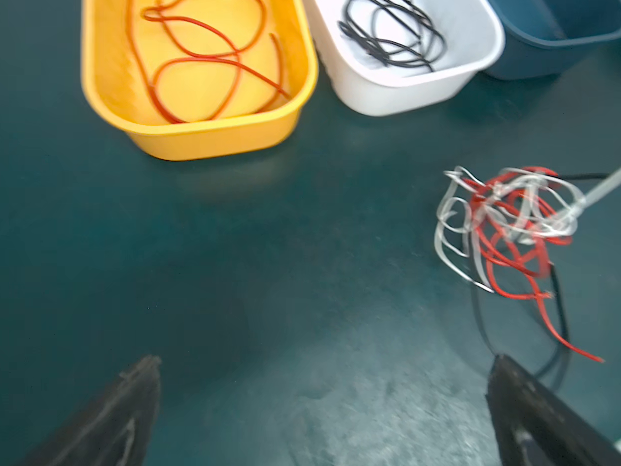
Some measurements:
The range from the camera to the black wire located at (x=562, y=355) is 26.9 cm.
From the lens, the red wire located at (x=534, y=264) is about 29.5 cm away.
